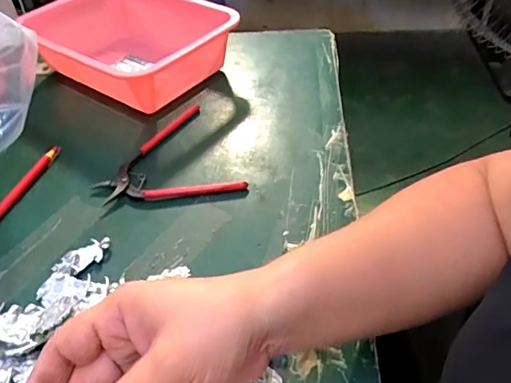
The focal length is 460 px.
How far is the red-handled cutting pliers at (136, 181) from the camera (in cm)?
49.4
